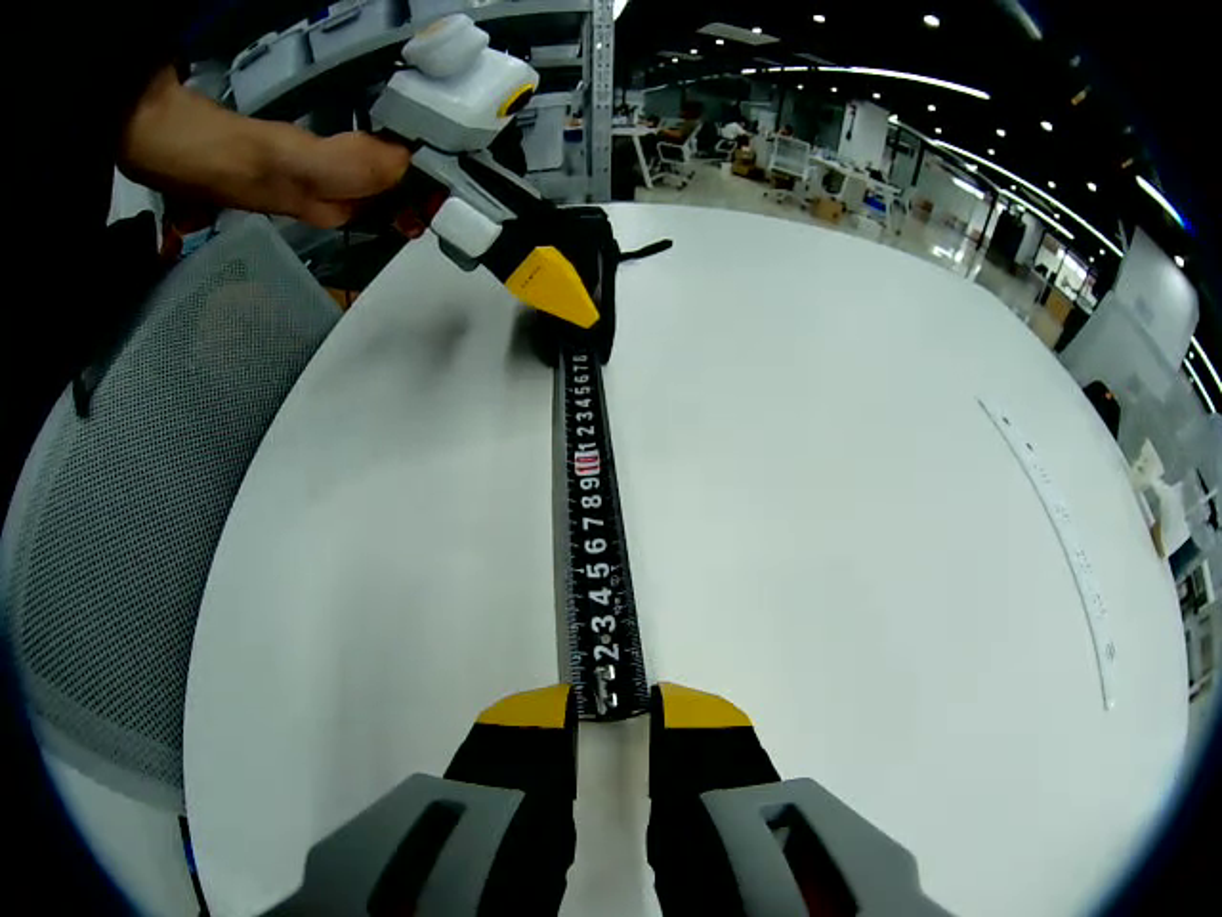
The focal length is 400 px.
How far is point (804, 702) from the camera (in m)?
0.12
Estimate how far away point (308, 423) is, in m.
0.20
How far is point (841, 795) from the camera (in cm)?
10.0
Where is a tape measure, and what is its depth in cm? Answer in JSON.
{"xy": [608, 679], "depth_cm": 11.1}
